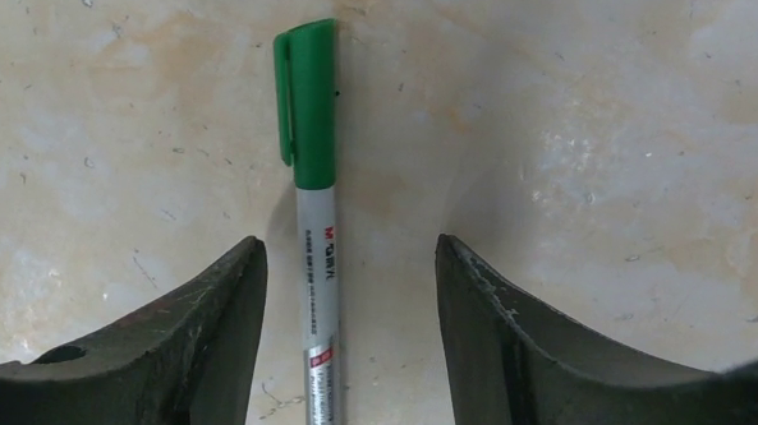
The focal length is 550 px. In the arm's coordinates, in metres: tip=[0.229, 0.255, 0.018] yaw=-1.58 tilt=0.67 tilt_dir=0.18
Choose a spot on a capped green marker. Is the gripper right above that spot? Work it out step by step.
Capped green marker: pixel (318, 206)
Where the gripper would land: (355, 240)
Gap right in the image ~ -0.009 m
Gap up in the image ~ 0.012 m
Image right, in the arm's axes = (cos(yaw), sin(yaw)) = (cos(-1.58), sin(-1.58)) = (-0.009, -1.000)
Image up, in the arm's axes = (-sin(yaw), cos(yaw)) = (1.000, -0.009)
Move = gap right * image right + gap up * image up = -0.009 * (-0.009, -1.000) + 0.012 * (1.000, -0.009) = (0.012, 0.009) m
New position = tip + move = (0.229, 0.255) + (0.012, 0.009) = (0.241, 0.264) m
Length of the move = sqrt(0.012**2 + 0.009**2) = 0.015 m
Lined up (within 0.02 m)? 0.015 < 0.02, so yes
